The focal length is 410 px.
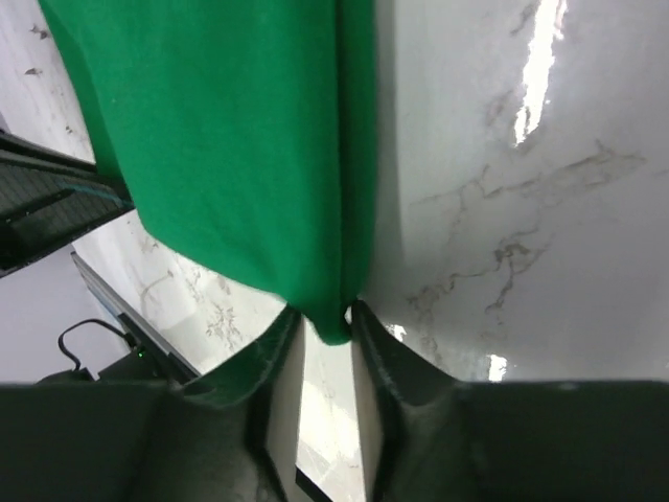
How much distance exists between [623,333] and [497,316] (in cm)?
2.9

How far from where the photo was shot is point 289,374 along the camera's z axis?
0.105m

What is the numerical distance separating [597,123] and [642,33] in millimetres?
14

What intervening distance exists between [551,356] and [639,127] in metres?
0.058

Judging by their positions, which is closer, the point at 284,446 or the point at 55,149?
the point at 284,446

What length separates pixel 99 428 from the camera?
0.032 metres

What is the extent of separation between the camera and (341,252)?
0.129m

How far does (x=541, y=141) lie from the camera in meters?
0.080

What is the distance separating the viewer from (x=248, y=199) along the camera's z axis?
0.470 feet

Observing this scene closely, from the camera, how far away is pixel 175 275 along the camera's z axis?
307 millimetres

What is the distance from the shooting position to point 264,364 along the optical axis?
0.289 ft

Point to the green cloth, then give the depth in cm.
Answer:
(230, 136), 13.3 cm

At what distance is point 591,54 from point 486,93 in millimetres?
19

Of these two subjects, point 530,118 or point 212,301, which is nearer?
point 530,118

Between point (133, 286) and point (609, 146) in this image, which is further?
point (133, 286)

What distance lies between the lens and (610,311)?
8.6cm

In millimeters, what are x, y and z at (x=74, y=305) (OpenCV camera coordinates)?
(-469, 98, 737)

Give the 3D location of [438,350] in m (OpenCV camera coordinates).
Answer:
(0.034, 0.032, 0.131)
